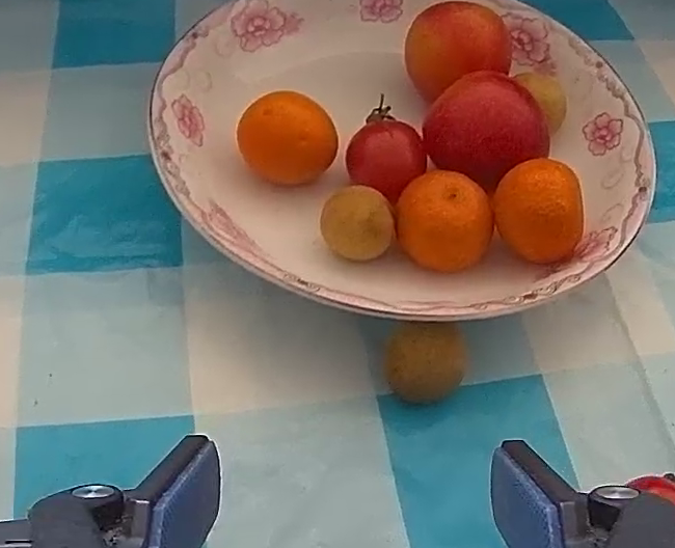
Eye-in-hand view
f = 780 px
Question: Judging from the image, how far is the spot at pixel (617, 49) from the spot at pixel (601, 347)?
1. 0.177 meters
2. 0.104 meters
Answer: 1

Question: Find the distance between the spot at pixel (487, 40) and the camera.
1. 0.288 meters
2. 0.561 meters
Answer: 1

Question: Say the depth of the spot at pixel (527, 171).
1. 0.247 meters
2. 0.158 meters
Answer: 1

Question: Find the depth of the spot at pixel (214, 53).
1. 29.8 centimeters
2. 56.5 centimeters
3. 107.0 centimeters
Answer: 1

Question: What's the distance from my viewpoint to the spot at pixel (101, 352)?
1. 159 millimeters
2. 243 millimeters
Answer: 2

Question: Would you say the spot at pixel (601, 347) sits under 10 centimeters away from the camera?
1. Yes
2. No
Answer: 2

